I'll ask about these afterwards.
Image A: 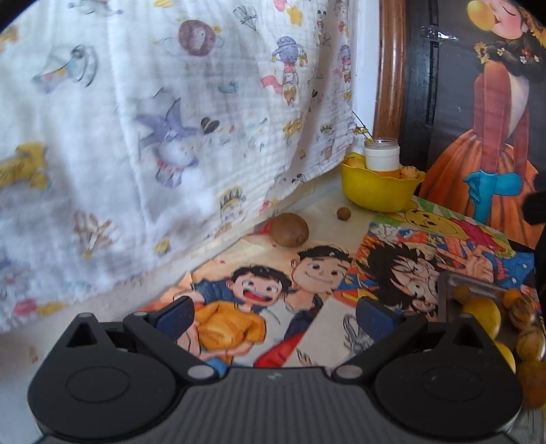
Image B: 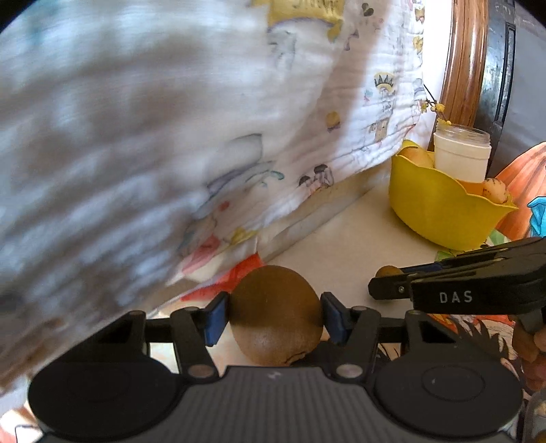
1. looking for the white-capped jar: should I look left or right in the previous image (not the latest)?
right
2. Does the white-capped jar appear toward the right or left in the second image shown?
right
